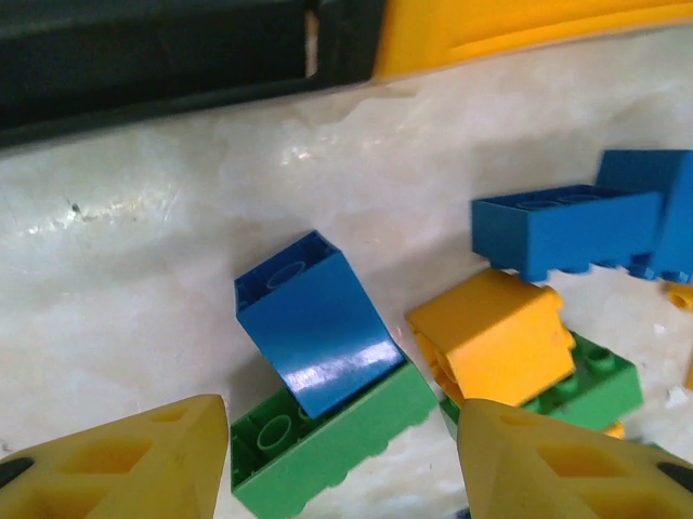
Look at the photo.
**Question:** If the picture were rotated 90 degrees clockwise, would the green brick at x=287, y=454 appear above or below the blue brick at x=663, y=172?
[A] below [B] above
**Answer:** [B]

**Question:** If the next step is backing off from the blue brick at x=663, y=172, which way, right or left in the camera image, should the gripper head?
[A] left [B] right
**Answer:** [A]

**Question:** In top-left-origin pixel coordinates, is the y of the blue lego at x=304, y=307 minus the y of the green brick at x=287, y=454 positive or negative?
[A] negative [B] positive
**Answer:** [A]

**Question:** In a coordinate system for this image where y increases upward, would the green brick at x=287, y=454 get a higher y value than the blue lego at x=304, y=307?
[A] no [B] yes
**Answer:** [A]

